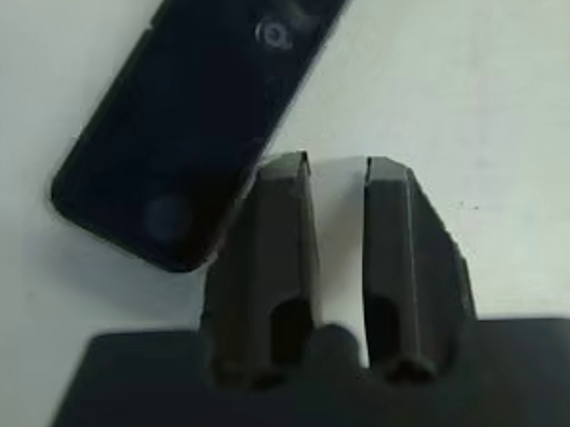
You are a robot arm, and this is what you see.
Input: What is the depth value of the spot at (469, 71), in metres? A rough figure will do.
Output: 0.12
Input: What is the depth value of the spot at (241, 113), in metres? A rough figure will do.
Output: 0.11
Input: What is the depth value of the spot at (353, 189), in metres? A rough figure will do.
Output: 0.12
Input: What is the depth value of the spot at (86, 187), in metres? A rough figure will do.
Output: 0.10
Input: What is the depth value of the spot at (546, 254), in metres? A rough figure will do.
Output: 0.12
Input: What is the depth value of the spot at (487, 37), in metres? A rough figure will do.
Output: 0.12
